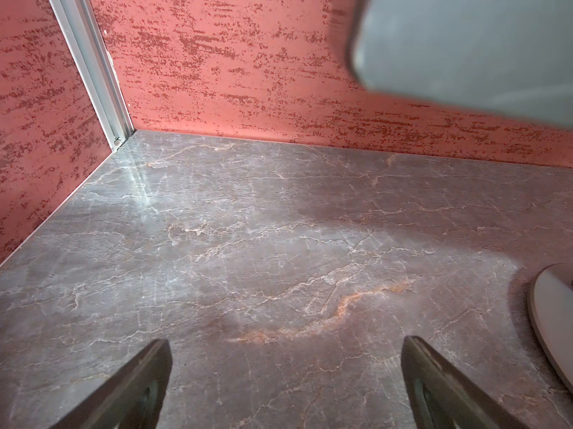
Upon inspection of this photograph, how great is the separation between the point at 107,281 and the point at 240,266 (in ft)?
0.377

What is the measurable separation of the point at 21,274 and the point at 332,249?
0.285 m

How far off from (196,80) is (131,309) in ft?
1.076

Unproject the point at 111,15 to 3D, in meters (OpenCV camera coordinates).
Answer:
(-0.242, -0.257, 0.330)

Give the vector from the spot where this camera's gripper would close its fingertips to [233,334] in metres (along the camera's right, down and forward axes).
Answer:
(-0.042, 0.039, 0.094)

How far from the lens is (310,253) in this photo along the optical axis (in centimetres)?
25.3

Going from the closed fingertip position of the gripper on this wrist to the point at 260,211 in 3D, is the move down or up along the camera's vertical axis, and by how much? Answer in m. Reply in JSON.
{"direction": "up", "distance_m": 0.053}

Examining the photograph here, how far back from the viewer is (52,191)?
0.323 metres

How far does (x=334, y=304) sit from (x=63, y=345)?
0.209 m

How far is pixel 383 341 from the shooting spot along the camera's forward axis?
197mm

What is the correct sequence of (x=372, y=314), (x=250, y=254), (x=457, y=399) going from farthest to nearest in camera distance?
(x=250, y=254), (x=372, y=314), (x=457, y=399)

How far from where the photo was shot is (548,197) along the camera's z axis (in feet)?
1.205

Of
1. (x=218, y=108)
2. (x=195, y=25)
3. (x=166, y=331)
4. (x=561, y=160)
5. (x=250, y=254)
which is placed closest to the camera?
(x=166, y=331)

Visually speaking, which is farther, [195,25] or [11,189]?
[195,25]

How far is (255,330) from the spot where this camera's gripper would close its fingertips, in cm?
10.8

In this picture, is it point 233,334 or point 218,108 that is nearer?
point 233,334

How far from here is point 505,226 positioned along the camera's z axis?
1.019 feet

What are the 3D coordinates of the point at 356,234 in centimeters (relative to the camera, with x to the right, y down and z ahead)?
(8.0, 2.2, 27.7)

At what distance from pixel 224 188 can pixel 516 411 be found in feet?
1.067

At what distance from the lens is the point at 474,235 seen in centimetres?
29.4

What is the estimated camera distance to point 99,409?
0.063 m

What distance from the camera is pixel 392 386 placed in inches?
6.90

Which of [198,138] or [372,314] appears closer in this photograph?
[372,314]

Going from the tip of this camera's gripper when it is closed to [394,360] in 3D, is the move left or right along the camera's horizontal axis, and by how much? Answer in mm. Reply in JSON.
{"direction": "right", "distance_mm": 83}

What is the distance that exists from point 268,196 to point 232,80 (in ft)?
0.646

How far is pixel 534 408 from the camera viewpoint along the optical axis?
0.569ft

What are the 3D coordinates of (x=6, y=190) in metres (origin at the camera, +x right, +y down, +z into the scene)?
(-0.312, -0.025, 0.268)
